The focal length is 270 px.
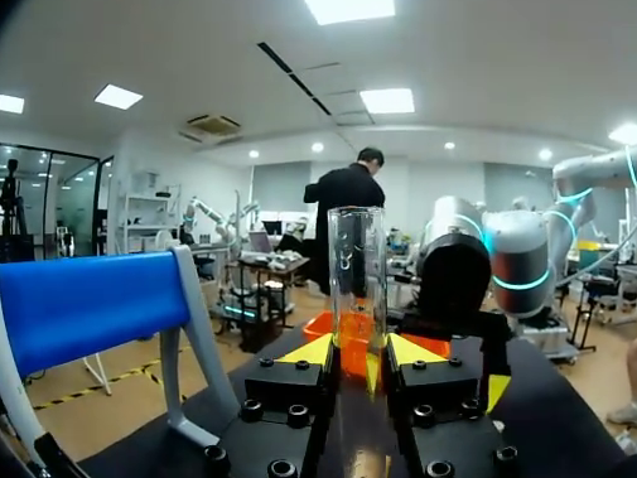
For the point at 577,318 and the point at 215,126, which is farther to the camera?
the point at 215,126

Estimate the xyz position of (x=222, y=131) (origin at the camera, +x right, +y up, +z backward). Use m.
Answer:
(-1.661, 1.768, -4.057)

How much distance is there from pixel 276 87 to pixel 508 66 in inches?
97.47

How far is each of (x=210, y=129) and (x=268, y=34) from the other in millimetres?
2515

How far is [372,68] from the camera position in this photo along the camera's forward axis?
2.219 metres

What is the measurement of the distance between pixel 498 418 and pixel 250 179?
661.5 centimetres

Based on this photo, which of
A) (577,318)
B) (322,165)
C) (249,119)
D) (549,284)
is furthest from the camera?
(322,165)

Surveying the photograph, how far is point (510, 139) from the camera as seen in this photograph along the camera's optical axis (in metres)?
3.084

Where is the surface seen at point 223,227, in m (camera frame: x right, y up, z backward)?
(-1.001, 0.116, -2.706)

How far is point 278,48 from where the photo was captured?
77.01 inches

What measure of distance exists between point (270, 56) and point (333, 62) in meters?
0.610

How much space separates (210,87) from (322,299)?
3.202 m

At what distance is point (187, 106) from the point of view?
3.029 metres

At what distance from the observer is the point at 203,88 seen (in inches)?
102.76

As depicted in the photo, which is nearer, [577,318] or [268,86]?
[577,318]

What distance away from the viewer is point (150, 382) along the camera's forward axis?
136.3cm

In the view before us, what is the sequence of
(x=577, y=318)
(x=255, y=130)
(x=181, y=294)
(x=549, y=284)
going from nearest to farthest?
(x=181, y=294)
(x=549, y=284)
(x=577, y=318)
(x=255, y=130)

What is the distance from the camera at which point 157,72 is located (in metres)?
2.084

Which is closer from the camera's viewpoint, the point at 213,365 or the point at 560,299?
the point at 213,365

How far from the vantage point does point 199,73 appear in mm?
2280

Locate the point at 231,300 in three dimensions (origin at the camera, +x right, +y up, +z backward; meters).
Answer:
(-0.949, -0.657, -2.735)

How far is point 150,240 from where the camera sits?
389.3 centimetres

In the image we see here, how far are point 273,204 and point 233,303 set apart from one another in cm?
365.3
